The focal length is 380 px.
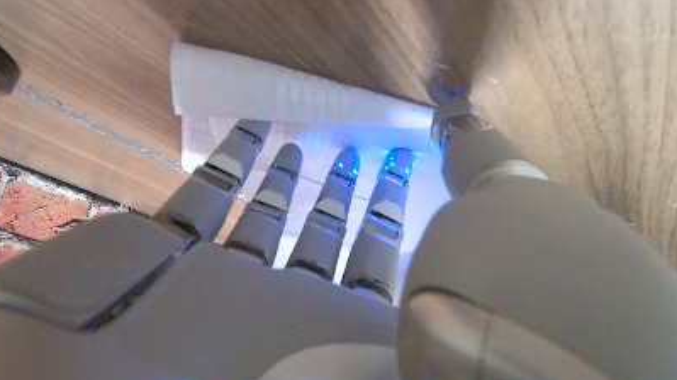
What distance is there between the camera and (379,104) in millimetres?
118

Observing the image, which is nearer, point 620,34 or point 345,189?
point 620,34

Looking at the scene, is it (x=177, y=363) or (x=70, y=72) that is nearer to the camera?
(x=177, y=363)

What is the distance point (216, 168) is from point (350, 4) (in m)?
0.058

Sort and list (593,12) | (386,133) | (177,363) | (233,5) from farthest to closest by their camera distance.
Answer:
(386,133), (233,5), (593,12), (177,363)

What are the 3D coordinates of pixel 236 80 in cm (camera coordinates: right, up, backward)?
(-3.2, 3.2, -11.7)

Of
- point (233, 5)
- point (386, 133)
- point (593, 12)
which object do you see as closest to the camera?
point (593, 12)

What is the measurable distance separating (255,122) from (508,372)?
0.109m

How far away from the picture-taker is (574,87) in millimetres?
99

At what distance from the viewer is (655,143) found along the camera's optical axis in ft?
0.367

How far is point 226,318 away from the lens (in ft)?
0.204

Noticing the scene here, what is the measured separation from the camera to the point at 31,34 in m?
0.131

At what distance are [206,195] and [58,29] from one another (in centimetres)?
8.1

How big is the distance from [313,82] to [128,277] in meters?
0.075

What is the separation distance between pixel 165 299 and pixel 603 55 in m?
0.105

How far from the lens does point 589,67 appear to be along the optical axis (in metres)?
0.092

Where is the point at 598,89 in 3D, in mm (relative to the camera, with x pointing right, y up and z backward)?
(67, 24, -98)

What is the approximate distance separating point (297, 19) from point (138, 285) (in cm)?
7.1

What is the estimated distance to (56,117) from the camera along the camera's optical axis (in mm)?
193

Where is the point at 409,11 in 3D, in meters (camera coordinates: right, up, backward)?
(0.017, 0.040, -0.090)

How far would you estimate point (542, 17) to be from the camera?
0.273ft

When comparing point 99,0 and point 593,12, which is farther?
point 99,0

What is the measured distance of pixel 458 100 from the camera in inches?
4.34
